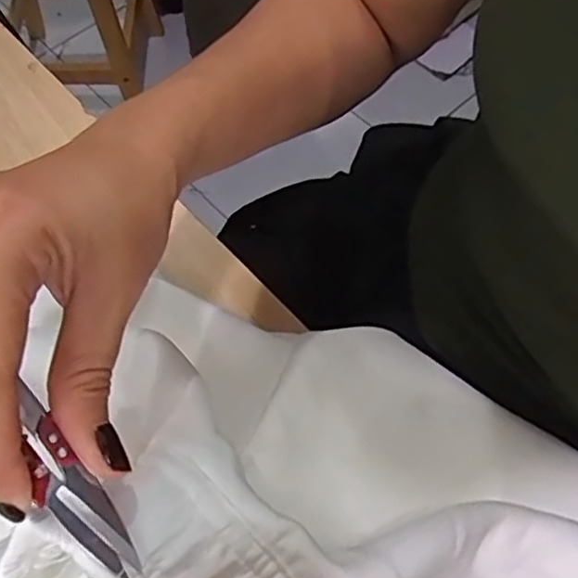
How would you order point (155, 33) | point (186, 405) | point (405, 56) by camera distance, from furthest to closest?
point (155, 33) → point (405, 56) → point (186, 405)

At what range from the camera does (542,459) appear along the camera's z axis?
353mm

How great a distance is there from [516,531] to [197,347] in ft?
0.557

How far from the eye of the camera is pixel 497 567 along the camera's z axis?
28.6 cm

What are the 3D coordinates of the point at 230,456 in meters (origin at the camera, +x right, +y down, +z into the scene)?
(-0.019, 0.052, 0.212)

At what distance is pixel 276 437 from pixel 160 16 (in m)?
1.474

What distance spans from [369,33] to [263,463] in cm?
23.6

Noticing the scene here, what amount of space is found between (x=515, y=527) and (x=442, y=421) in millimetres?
69

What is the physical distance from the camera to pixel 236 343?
0.363 metres

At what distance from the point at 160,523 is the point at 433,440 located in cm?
18.1

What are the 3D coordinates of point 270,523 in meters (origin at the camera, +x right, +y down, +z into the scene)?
(-0.006, 0.068, 0.201)

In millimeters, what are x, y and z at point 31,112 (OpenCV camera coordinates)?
(-196, -134, 478)

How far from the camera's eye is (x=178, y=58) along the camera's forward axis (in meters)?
1.682

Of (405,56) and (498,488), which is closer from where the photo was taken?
(498,488)

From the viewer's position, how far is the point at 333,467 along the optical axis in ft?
1.049

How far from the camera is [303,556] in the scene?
0.199m

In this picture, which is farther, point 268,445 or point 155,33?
point 155,33

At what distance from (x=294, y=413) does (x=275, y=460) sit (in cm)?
2.8

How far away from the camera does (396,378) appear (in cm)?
35.9

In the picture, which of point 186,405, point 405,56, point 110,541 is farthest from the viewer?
point 405,56

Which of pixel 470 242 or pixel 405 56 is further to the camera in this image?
pixel 405 56

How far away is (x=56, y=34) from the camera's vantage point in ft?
5.008

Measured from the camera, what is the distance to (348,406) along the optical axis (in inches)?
13.48
